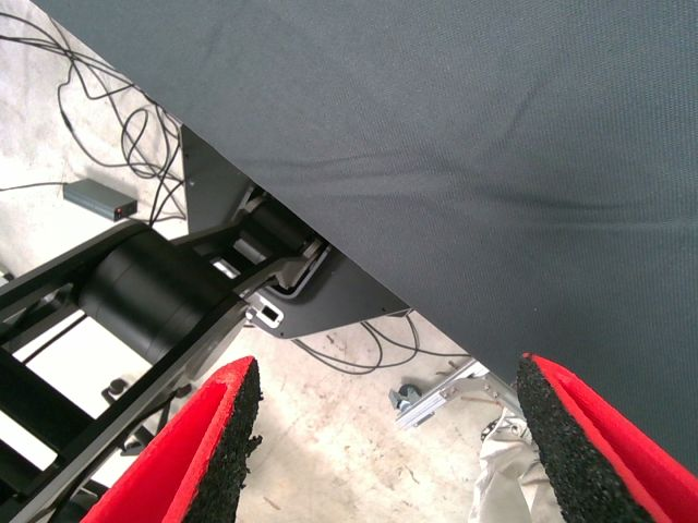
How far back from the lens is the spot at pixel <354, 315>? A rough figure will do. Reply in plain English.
From the viewpoint of this photo, the spot at pixel <354, 315> is 97 cm away.
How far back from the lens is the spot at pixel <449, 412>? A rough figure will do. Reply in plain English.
From the viewpoint of this photo, the spot at pixel <449, 412> is 145 cm away.
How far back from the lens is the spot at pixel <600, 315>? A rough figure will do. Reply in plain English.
From the viewpoint of this photo, the spot at pixel <600, 315> is 18 cm away.
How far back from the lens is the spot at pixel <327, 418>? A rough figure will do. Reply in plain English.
From the viewpoint of this photo, the spot at pixel <327, 418> is 167 cm away.
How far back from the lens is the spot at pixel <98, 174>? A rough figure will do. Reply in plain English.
From the viewpoint of this photo, the spot at pixel <98, 174> is 138 cm away.
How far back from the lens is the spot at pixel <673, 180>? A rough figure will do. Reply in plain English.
From the viewpoint of this photo, the spot at pixel <673, 180> is 15 cm away.
